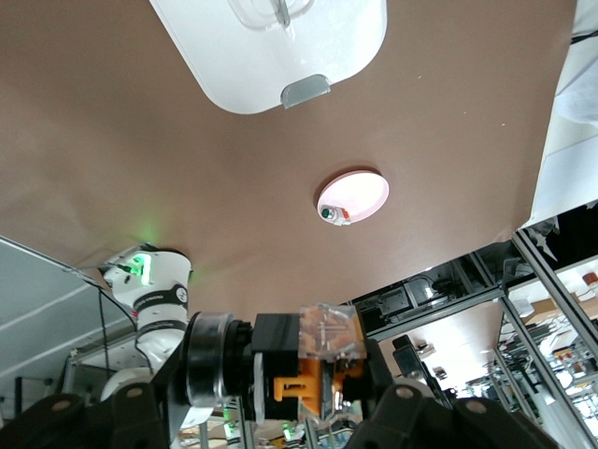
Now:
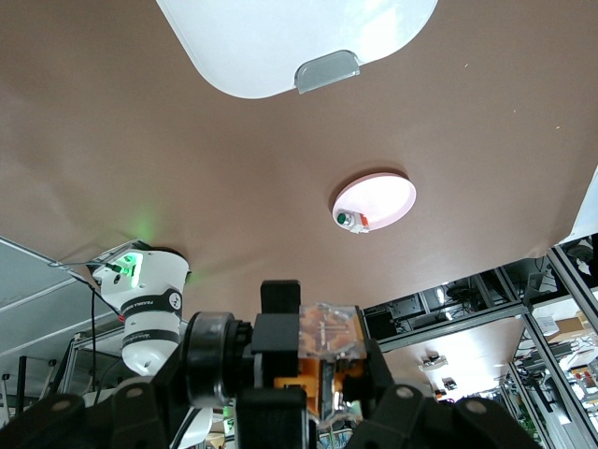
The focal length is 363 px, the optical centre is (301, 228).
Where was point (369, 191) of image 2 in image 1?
[348, 187]
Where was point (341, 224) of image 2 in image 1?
[325, 218]
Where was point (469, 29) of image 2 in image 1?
[418, 48]
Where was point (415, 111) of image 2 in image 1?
[381, 117]
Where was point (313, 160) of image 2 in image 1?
[298, 162]
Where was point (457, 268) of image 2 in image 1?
[434, 255]
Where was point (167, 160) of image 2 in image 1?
[172, 168]
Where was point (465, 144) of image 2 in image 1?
[427, 142]
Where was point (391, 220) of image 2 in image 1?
[369, 212]
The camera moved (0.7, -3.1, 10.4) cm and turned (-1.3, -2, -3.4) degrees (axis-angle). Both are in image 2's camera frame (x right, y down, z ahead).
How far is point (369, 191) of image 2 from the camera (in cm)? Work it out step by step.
In image 1: (348, 187)
Lens distortion: small
Corrected for the turn = (348, 187) rotated by (1.3, 2, 3.4) degrees = (364, 182)
Parallax in y = 182 - 191 = -9 px, too small to triangulate
Depth ~ 75.7 cm
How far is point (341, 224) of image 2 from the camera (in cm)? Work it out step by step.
In image 1: (325, 218)
Lens distortion: small
Corrected for the turn = (325, 218) rotated by (1.3, 2, 3.4) degrees = (339, 212)
Parallax in y = 212 - 224 = -12 px
Pixels from centre = 212 - 228 = -16 px
Depth = (focal length * move down - pixels from centre * move ahead) / parallax = (363 * (-3.1) - (-16) * 10.4) / (-12) = (-1125.3 - (-166.4)) / (-12) = -958.9 / (-12) = 79.9 cm
